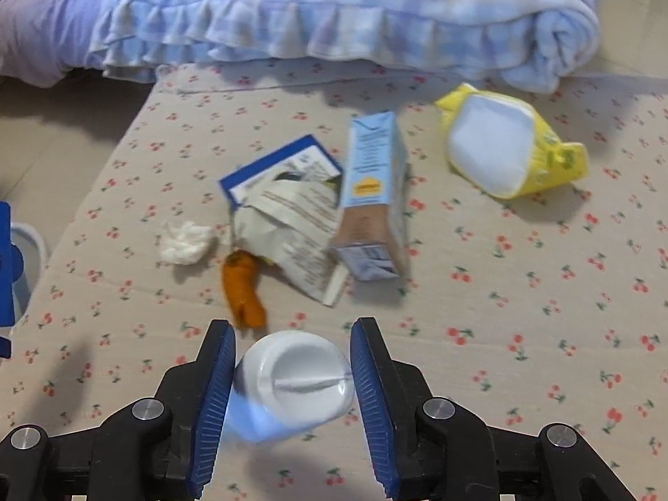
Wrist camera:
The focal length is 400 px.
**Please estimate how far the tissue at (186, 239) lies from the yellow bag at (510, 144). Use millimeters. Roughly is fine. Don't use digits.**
two hundred sixty-two millimetres

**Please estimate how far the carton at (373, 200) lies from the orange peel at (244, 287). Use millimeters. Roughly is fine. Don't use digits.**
one hundred eight millimetres

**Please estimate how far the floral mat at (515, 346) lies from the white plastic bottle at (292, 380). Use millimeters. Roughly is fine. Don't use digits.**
one hundred eighty-eight millimetres

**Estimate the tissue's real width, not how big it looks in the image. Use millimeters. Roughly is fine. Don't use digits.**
forty-nine millimetres

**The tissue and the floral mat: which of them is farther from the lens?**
the tissue

